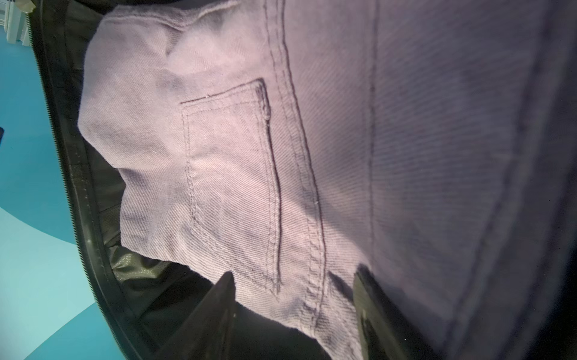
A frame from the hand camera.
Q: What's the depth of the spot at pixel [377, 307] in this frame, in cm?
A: 7.0 cm
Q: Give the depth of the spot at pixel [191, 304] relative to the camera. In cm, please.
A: 23.3 cm
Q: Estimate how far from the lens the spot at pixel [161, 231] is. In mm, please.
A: 202 mm
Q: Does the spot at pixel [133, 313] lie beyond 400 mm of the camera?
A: No
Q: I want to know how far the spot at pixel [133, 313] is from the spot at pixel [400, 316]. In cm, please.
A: 29.6 cm
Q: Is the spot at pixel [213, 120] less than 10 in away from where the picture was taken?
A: Yes
